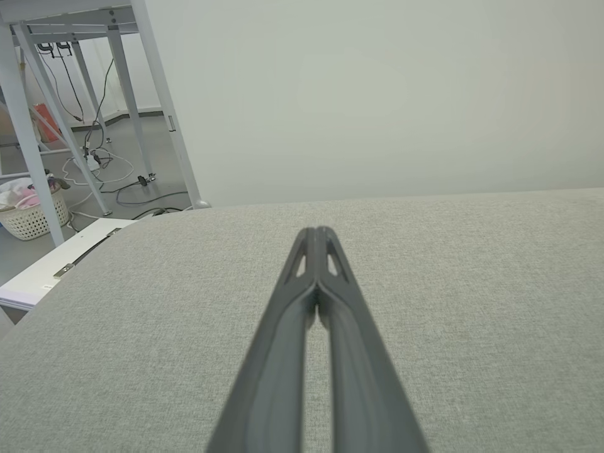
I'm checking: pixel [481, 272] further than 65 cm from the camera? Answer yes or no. No.
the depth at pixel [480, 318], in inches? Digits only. 10.2
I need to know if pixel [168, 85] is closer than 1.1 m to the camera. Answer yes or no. Yes.
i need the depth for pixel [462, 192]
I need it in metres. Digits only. 0.683
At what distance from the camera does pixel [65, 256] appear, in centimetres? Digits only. 77.4
